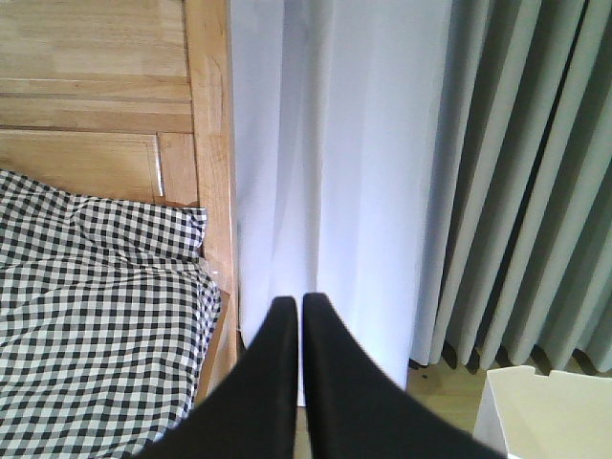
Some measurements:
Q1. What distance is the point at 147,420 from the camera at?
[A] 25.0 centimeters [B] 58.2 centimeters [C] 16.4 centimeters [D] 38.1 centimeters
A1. [B]

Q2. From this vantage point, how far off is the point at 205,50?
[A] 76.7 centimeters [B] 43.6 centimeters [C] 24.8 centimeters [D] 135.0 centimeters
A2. [A]

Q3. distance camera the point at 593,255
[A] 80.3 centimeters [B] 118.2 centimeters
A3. [B]

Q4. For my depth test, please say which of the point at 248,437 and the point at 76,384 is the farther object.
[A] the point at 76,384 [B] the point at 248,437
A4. [A]

